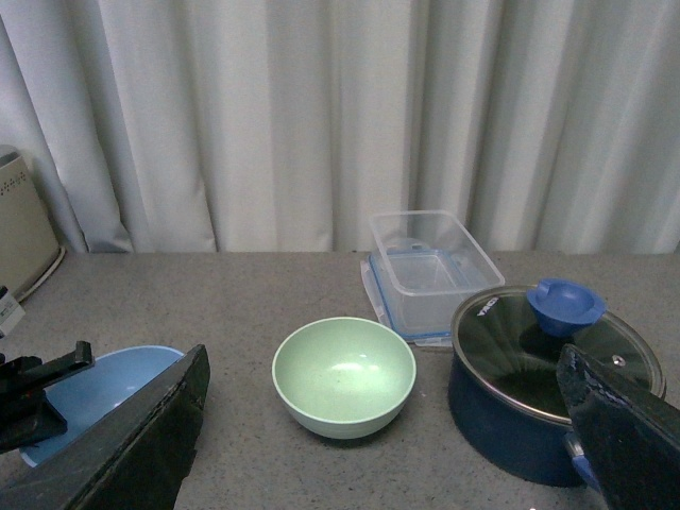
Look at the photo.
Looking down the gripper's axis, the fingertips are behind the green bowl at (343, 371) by 25.4 cm.
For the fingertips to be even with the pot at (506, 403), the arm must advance 14.5 cm.
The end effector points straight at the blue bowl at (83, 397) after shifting 24.0 cm to the left and 22.6 cm down.
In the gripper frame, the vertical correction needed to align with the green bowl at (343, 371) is 25.7 cm down.
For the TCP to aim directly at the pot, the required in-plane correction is 11.6 cm to the right and 18.2 cm down.
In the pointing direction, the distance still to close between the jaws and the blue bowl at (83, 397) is 18.8 cm.
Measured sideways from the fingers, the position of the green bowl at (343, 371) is 0.5 cm to the left.
